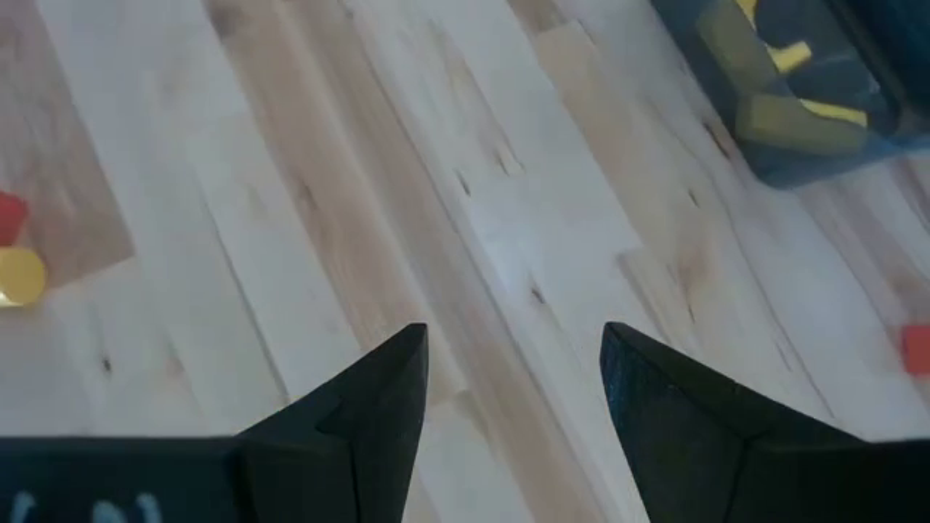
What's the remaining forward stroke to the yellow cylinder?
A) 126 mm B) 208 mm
A)
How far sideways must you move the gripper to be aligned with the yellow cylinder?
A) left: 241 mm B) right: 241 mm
A)
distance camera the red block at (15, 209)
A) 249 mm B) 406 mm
A)
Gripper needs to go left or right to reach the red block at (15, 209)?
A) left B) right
A)
